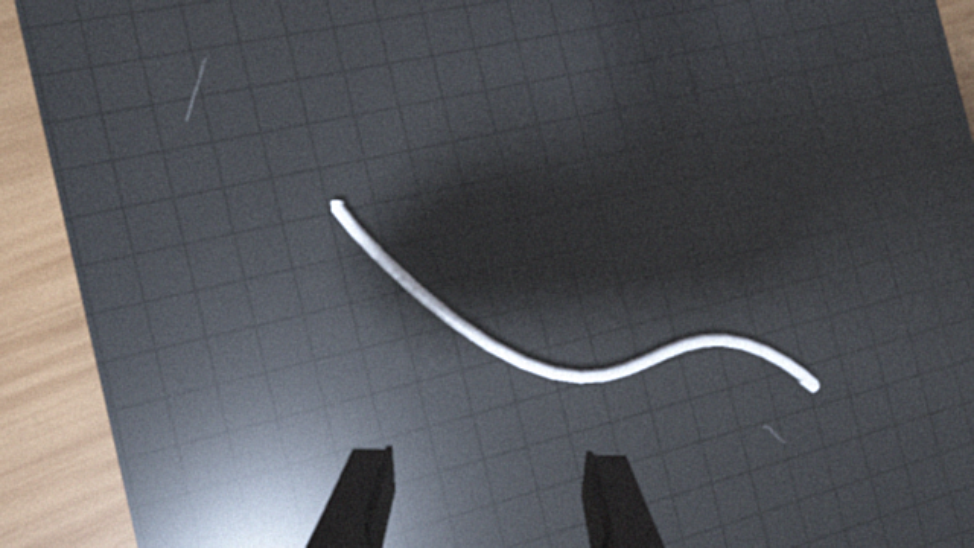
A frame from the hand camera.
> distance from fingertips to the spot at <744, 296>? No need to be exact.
5 inches
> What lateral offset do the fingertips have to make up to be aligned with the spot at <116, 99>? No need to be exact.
left by 5 inches
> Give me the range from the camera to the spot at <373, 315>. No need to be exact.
7 inches
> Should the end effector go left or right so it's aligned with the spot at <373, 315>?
left
